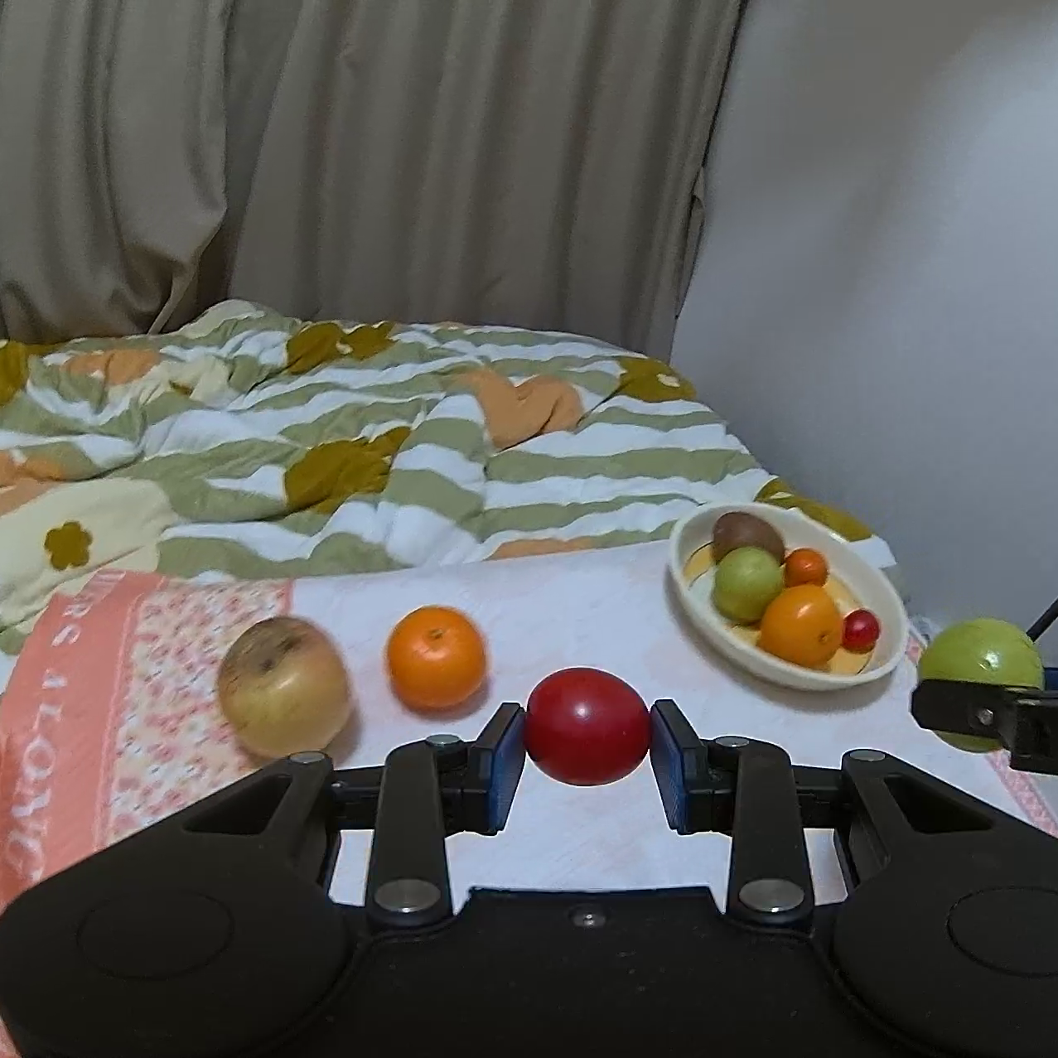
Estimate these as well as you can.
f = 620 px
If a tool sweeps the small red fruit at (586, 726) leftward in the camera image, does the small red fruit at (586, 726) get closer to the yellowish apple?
yes

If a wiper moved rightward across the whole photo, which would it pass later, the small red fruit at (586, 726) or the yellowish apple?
the small red fruit

